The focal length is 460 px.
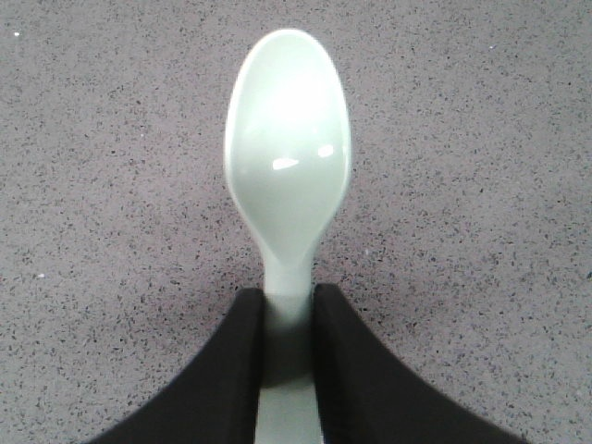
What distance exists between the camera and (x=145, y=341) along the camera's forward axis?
0.31 meters

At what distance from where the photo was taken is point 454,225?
13.22 inches

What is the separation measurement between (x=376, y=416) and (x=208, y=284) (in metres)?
0.27

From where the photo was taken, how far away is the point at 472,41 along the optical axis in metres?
0.39

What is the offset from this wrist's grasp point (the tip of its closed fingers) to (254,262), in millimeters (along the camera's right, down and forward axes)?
(-22, 12, 206)

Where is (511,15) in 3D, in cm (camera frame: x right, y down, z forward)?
(19.6, -16.2, 39.9)

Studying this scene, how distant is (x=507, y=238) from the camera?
332mm

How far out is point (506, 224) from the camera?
336 mm

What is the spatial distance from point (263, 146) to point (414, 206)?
0.24m

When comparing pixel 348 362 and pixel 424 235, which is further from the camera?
pixel 424 235

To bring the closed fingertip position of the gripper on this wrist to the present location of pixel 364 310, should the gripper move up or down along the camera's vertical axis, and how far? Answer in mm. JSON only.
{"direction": "down", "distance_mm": 44}

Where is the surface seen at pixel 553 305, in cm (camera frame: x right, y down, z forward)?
(18.4, 7.0, 31.6)

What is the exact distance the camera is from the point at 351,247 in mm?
330

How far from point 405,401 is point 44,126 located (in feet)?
1.21

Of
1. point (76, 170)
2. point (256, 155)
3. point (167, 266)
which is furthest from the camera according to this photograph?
point (76, 170)

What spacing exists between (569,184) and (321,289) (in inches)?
12.22

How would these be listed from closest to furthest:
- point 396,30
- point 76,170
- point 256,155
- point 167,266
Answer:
1. point 256,155
2. point 167,266
3. point 76,170
4. point 396,30

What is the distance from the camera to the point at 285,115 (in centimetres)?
12.0

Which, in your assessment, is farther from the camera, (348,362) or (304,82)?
(304,82)

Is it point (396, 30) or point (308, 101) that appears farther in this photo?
point (396, 30)

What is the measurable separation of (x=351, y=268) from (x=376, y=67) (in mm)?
172

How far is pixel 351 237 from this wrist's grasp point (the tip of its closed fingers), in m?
0.22

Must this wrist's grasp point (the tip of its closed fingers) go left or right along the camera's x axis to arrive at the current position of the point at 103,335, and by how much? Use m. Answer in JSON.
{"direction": "left", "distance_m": 0.122}

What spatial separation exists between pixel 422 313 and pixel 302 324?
225 mm

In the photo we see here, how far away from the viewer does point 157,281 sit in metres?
0.32

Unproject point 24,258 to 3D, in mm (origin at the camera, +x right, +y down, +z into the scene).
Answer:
(-184, 39, 327)

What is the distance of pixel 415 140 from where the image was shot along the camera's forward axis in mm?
359
